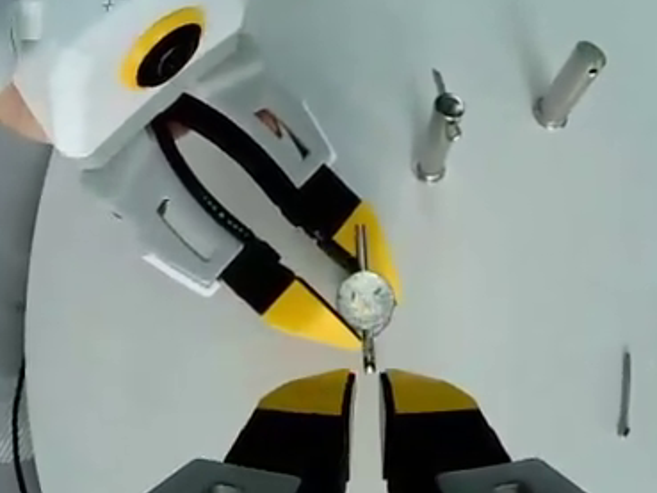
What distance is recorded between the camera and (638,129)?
0.20 meters

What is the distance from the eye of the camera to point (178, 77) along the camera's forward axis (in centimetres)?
10.6

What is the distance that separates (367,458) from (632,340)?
6.51 inches

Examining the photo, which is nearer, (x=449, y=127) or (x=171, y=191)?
(x=171, y=191)

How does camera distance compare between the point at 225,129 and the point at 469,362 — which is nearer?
the point at 225,129

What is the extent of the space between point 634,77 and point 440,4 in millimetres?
176

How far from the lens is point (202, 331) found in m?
0.19

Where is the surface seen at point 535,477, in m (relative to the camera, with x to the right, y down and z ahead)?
(0.035, 0.042, 0.050)

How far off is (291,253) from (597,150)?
0.21 metres

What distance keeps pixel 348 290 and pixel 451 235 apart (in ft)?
0.30

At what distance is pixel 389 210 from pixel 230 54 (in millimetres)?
115

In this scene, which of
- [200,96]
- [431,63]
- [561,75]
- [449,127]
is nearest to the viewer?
[200,96]

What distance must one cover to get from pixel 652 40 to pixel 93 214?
49.7 centimetres

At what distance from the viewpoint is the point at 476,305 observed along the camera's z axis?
18.2cm

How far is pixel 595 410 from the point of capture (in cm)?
15.9

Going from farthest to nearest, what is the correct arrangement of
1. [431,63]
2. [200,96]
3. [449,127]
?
1. [431,63]
2. [449,127]
3. [200,96]

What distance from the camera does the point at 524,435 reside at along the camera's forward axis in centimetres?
16.2

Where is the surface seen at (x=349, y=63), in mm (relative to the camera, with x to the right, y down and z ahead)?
(13, -120, 227)

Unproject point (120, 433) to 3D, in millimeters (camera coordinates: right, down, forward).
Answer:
(-122, 112, 178)

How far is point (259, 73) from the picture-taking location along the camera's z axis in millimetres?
134

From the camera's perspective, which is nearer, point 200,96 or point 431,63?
point 200,96

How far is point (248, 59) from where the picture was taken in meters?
0.13

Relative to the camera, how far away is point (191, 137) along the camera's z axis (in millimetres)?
223
